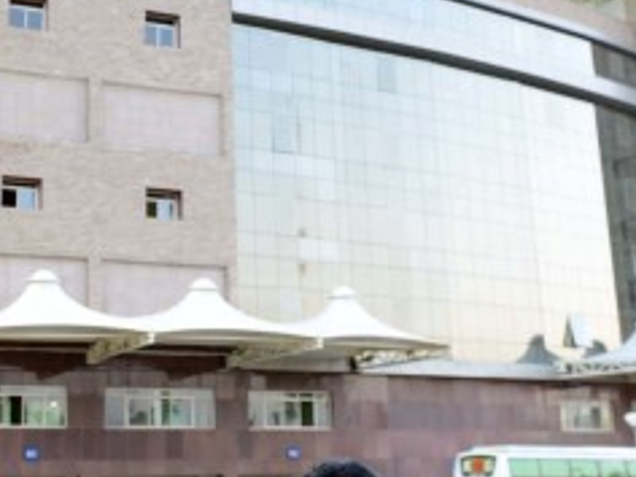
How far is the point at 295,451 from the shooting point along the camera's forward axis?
1645 inches

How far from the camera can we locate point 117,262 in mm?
39364

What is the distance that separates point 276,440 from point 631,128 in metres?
29.4

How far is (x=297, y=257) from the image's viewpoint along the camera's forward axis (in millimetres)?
45619

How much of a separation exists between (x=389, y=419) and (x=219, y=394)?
7849mm

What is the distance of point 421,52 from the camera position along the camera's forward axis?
51390mm

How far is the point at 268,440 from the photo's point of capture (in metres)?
41.4

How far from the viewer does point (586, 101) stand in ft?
194

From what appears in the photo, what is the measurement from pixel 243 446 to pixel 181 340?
5.94 metres

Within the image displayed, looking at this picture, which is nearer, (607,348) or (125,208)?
(125,208)

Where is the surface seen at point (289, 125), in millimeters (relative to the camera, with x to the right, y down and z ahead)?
(-1196, -4642, 46648)

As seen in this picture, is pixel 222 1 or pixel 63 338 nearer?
pixel 63 338

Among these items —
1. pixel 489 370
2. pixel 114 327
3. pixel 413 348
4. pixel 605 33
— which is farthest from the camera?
pixel 605 33

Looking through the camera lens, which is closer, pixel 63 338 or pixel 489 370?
pixel 63 338

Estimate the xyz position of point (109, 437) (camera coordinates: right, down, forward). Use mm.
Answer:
(-7038, 6729, 37895)

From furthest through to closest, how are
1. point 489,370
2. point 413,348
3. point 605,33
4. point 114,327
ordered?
1. point 605,33
2. point 489,370
3. point 413,348
4. point 114,327

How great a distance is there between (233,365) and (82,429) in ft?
20.0

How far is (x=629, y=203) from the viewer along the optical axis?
60.1m

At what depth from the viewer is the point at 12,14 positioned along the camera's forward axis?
39704mm

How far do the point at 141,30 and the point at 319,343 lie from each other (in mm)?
13540

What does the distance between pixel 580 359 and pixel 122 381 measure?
23298 millimetres

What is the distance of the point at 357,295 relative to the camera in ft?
156

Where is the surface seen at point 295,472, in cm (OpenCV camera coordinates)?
(-88, 838, 4121)
